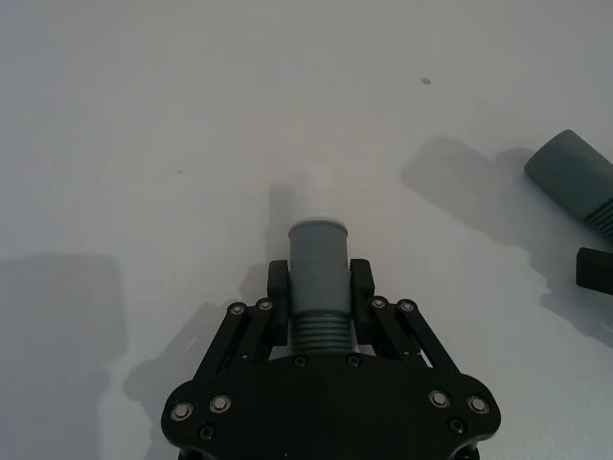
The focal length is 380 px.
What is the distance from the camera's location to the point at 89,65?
171mm

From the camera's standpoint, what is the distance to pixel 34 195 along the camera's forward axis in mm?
139

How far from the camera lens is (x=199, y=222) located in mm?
145

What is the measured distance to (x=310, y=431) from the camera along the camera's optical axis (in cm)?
8.6

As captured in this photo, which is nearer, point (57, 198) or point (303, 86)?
point (57, 198)

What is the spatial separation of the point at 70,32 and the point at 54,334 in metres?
0.145

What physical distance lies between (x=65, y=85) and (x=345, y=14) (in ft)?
0.498

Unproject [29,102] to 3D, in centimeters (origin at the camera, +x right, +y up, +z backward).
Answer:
(-11.6, 5.4, -15.7)

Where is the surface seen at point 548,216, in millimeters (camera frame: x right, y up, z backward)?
(114, 7, -175)

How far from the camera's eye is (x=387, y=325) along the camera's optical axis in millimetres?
124

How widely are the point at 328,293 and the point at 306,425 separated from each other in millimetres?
54

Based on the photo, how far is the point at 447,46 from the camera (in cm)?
21.9

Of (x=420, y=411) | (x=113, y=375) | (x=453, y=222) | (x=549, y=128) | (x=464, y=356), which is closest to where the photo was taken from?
(x=420, y=411)

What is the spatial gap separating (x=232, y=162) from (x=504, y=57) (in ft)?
0.587

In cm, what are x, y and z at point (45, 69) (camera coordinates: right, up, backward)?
(-11.6, 7.2, -16.6)

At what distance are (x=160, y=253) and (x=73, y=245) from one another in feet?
0.099

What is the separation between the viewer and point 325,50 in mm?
200

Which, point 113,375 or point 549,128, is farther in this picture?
point 549,128

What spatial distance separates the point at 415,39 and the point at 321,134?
0.097 metres

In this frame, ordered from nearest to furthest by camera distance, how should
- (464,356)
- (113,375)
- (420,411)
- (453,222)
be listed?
(420,411) < (113,375) < (464,356) < (453,222)

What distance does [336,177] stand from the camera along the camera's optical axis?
16.5cm

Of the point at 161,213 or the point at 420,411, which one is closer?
the point at 420,411

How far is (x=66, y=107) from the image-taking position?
159 millimetres
